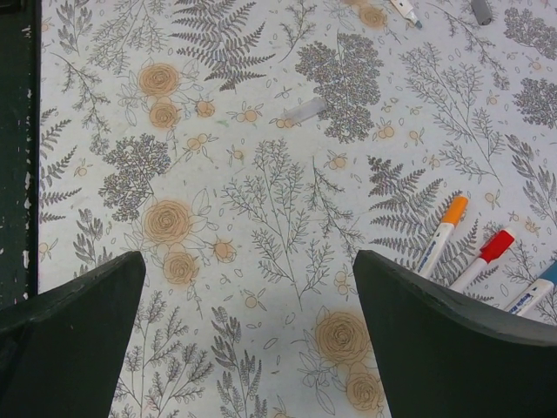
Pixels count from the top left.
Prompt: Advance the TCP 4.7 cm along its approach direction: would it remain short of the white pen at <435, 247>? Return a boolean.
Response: True

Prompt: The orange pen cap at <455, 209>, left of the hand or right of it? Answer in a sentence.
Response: To grasp the orange pen cap at <455, 209>, the jaws have to slide right.

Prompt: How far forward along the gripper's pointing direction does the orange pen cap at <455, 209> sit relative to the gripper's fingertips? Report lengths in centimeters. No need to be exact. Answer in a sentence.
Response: Projected onto the approach axis, the distance from the fingertips to the orange pen cap at <455, 209> comes to 13 cm.

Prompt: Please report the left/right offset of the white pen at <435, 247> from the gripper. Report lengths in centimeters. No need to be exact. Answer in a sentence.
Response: The off-center distance of the white pen at <435, 247> from the gripper centerline is 15 cm to the right.

